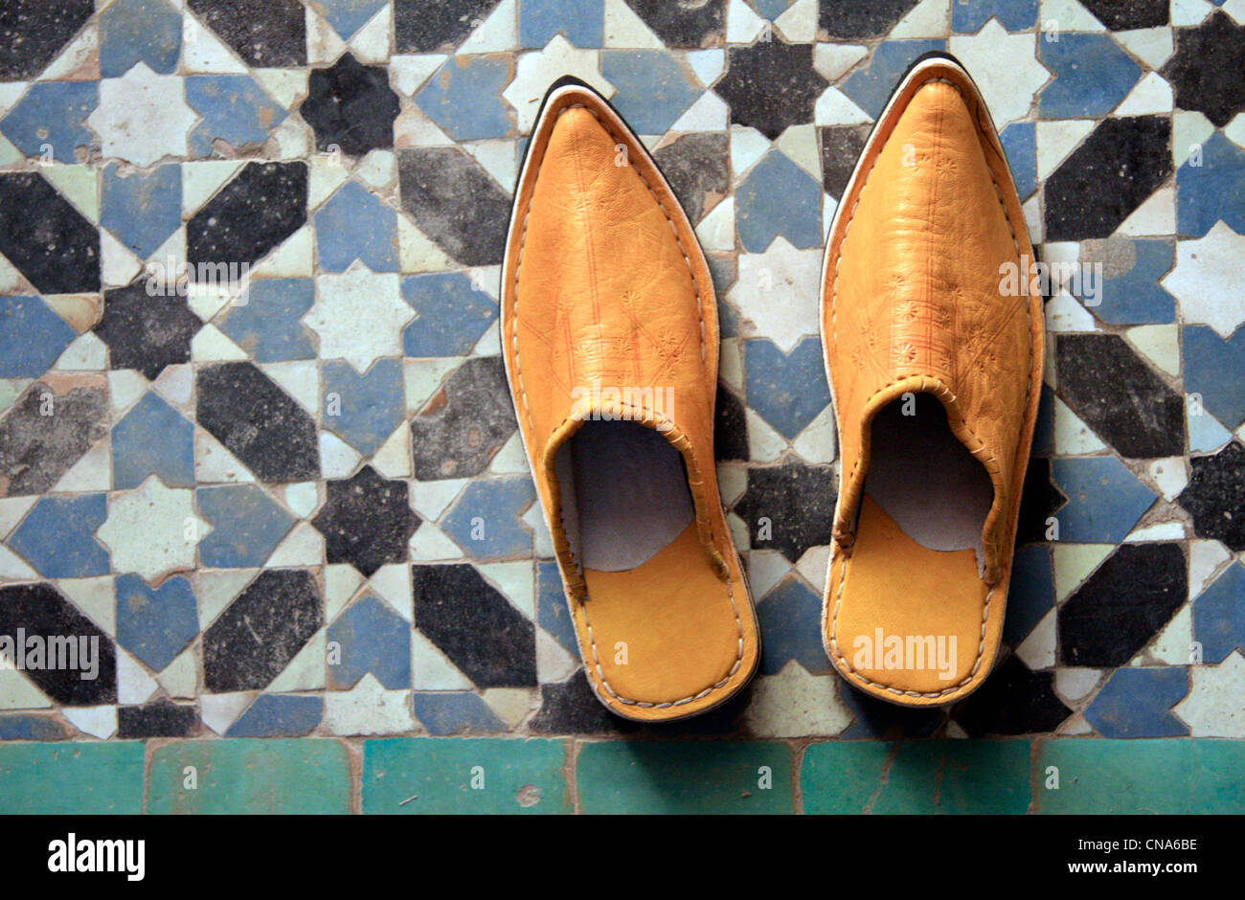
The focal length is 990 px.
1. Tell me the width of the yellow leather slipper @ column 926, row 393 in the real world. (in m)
0.084 meters
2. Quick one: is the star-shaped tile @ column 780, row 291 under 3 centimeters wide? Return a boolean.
false
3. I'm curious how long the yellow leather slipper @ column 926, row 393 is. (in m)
Somewhere around 0.267 meters.
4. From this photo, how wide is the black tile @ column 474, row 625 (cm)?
3.7 centimeters
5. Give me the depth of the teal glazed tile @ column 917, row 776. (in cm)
43.9 centimeters or so.
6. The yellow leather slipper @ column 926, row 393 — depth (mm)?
That's 407 millimeters.
